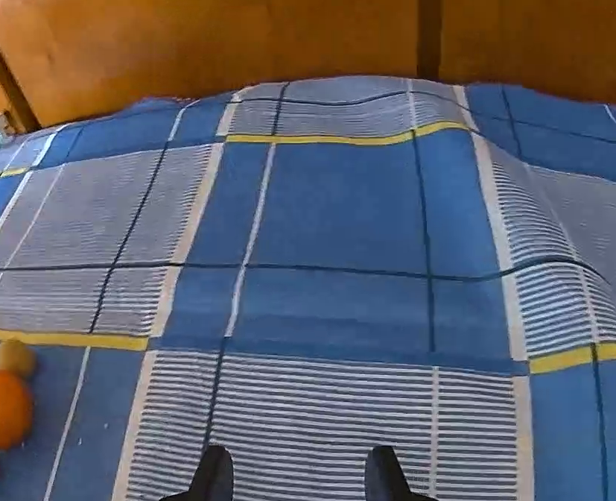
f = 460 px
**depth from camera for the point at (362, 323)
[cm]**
Looks like 20.8 centimetres.

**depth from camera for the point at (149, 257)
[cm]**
I'd say 24.9 centimetres.

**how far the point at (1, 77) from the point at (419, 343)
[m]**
0.449 metres or so.

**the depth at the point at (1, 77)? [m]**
It's about 0.361 metres away.

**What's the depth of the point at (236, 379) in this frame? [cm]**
Close to 19.5 centimetres.

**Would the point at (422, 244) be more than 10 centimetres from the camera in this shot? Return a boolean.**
true

